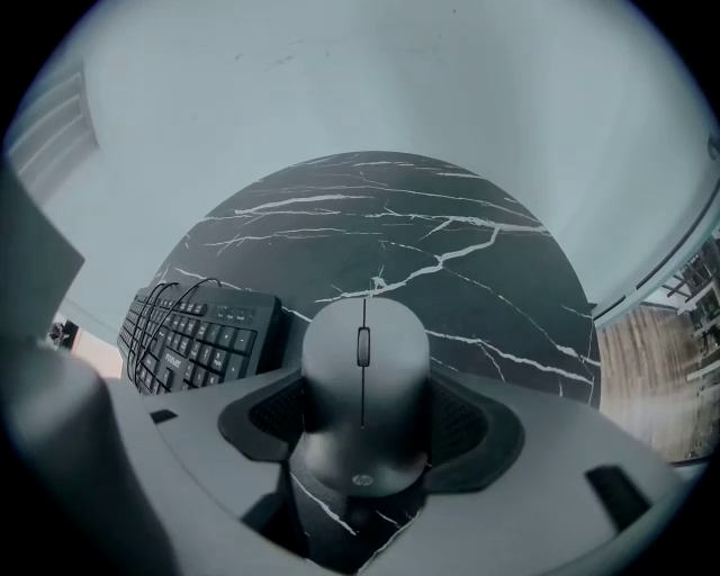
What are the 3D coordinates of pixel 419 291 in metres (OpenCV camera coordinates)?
(0.049, 0.005, 0.148)

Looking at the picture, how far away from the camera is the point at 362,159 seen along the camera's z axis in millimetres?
339

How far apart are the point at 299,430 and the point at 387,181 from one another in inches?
12.84

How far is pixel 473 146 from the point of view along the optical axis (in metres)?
0.29

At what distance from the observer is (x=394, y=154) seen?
0.34 m

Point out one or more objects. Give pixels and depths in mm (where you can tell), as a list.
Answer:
- marble table [474,270]: 151 mm
- plain white wall [370,80]
- mouse [363,361]: 69 mm

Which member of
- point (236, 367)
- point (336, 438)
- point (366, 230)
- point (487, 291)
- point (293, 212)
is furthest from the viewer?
point (293, 212)

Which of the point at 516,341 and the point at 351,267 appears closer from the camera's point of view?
the point at 516,341

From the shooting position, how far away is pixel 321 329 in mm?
77

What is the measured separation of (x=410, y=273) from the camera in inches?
6.27

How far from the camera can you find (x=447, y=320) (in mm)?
131

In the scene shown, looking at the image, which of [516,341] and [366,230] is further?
[366,230]

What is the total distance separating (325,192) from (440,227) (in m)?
0.20

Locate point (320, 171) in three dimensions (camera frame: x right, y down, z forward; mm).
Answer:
(-99, -259, 334)

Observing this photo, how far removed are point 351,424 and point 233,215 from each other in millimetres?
426

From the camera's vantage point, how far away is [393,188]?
247 millimetres

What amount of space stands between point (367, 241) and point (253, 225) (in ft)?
0.70

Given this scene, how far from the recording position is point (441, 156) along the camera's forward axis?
0.34 metres
